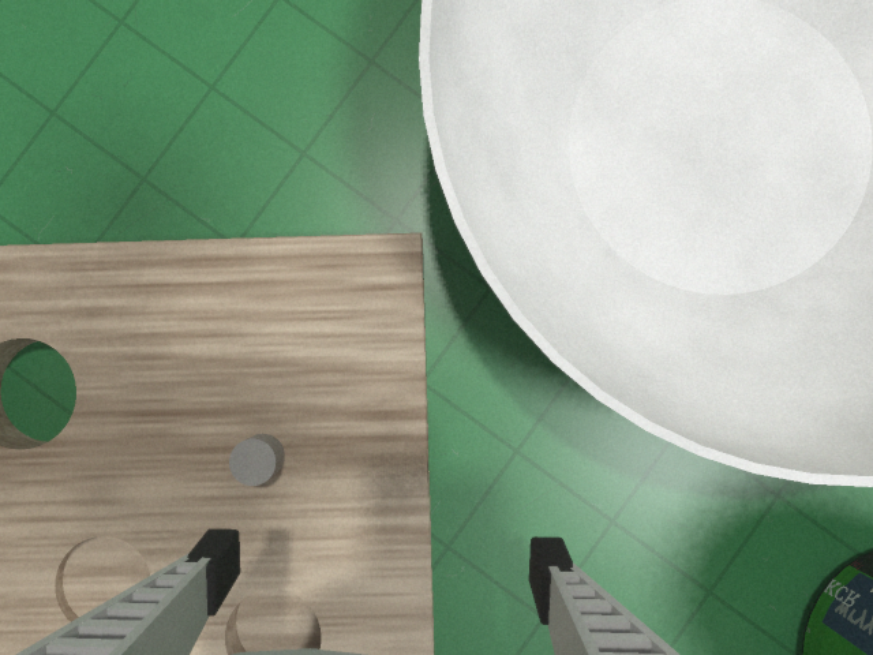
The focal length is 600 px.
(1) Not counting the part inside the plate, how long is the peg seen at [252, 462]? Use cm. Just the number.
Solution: 1.0
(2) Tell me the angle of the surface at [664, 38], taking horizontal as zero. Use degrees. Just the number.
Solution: 0
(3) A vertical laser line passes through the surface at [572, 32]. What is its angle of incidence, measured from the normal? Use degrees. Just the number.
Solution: 39
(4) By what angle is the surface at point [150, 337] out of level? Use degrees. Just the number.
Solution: 0
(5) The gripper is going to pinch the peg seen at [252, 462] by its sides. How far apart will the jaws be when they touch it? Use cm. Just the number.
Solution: 1.4
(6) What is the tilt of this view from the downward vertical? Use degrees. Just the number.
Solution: 2
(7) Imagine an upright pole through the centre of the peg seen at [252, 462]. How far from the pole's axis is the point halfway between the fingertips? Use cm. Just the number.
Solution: 4.5
